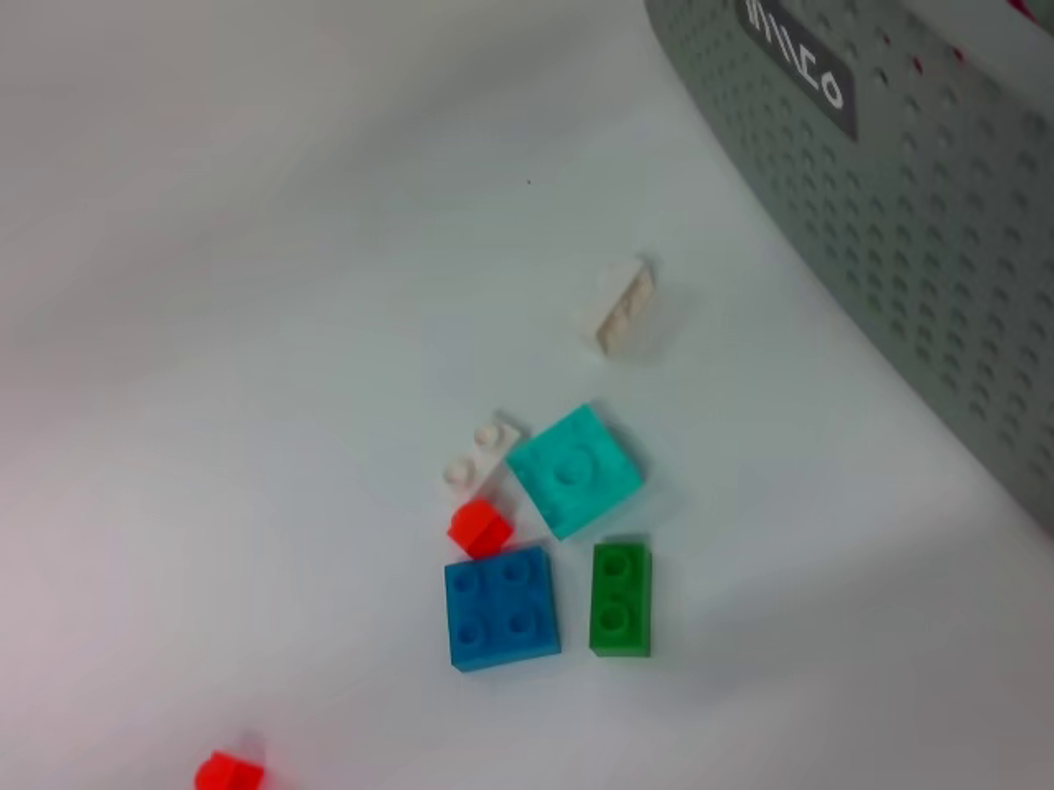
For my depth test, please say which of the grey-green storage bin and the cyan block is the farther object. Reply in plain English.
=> The cyan block, it's more distant.
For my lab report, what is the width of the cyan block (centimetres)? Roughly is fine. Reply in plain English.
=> It measures about 3 cm.
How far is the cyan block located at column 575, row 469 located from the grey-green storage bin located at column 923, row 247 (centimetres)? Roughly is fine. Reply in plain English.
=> approx 12 cm
